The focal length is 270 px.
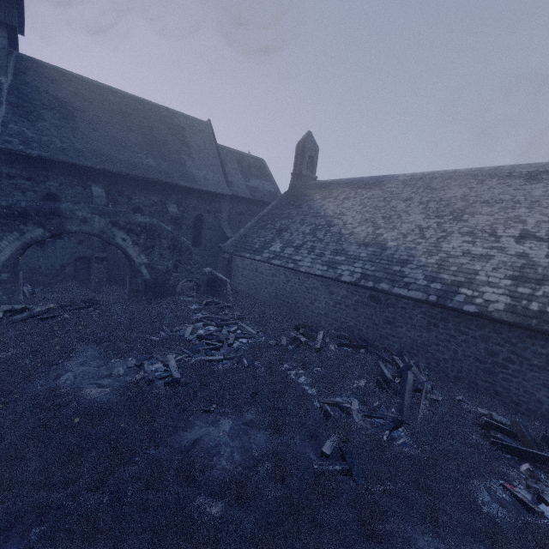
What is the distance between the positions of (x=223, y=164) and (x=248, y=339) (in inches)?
644

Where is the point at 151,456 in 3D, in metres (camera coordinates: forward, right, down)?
(5.45, -2.45, 3.62)

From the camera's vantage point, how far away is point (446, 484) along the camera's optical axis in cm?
506

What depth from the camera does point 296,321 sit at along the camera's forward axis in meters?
13.9

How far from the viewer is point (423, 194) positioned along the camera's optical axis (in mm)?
14734

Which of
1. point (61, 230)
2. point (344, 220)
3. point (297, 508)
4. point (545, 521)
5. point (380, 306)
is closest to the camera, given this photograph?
point (297, 508)

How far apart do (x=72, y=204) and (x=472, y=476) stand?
16.5 metres

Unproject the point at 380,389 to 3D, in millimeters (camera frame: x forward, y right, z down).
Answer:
(8328, 3214, 3500)

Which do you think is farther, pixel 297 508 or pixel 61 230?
pixel 61 230

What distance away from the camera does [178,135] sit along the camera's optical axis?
830 inches

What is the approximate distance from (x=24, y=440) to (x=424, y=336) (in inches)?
447

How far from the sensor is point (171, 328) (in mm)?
11445

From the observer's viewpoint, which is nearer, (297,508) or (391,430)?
(297,508)

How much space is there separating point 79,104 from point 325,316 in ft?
64.6

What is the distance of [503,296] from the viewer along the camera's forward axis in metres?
8.76

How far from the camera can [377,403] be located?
7863 mm

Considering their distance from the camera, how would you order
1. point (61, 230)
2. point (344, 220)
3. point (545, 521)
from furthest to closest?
point (344, 220) > point (61, 230) > point (545, 521)

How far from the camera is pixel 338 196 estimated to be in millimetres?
18734

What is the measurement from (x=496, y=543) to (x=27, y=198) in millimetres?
21023

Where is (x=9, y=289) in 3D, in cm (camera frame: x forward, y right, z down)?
(1165, -1123, 64)

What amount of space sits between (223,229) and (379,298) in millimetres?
13744

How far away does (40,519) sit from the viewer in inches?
164
